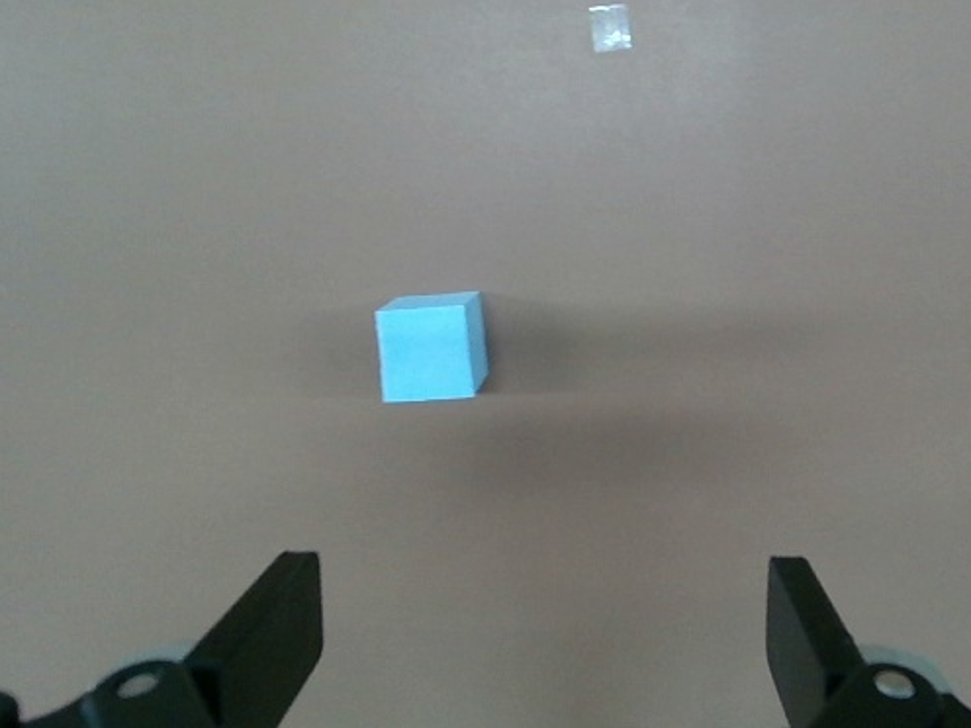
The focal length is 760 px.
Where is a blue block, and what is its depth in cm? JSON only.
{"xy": [431, 349], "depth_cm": 48.6}
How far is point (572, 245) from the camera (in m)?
0.534
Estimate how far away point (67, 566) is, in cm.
58.0
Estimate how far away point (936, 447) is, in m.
0.559
